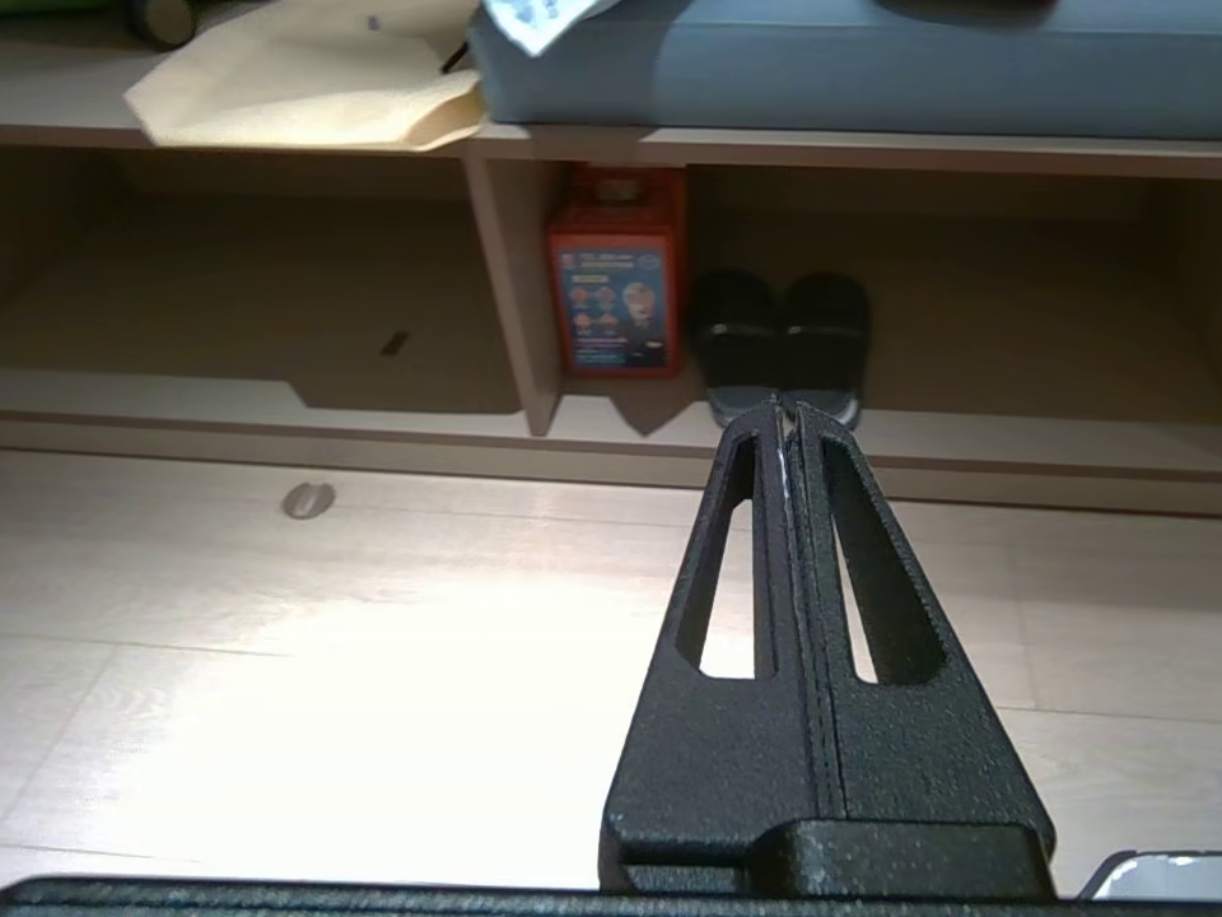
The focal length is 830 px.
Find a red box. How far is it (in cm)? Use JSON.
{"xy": [623, 218], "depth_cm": 89.1}
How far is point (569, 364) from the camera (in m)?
0.99
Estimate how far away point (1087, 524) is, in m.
0.94
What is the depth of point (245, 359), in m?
1.04
